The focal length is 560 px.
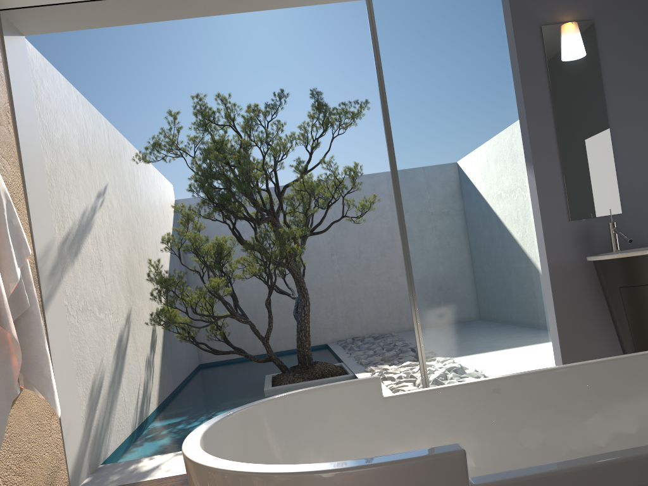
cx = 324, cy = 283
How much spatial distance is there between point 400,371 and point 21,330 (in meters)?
3.78

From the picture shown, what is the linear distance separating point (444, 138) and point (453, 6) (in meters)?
0.88

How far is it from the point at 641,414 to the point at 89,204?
4.24m

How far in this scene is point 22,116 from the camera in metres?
3.54

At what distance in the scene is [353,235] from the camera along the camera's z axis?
953cm

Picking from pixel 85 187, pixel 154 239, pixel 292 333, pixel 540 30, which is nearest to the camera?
pixel 540 30

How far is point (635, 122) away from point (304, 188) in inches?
112

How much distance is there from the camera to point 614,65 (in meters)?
3.65

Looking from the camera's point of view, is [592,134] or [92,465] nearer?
[592,134]

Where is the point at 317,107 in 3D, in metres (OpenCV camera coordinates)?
(-0.07, -1.91, 6.06)

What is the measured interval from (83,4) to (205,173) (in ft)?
6.10

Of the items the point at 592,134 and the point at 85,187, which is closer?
the point at 592,134

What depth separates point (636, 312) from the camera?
3.09 metres

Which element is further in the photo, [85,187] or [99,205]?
[99,205]

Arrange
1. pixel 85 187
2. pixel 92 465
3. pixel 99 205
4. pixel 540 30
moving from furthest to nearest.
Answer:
pixel 99 205 → pixel 85 187 → pixel 92 465 → pixel 540 30

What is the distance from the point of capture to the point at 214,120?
581cm

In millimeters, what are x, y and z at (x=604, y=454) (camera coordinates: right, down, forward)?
(561, 342, 1119)

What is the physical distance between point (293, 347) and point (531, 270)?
6.13 m

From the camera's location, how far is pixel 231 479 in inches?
45.1

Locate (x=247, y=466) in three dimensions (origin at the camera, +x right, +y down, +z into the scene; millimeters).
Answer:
(-158, 376, 1151)

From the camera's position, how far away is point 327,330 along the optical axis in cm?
948

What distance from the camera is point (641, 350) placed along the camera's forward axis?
10.2 ft

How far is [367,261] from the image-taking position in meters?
9.55
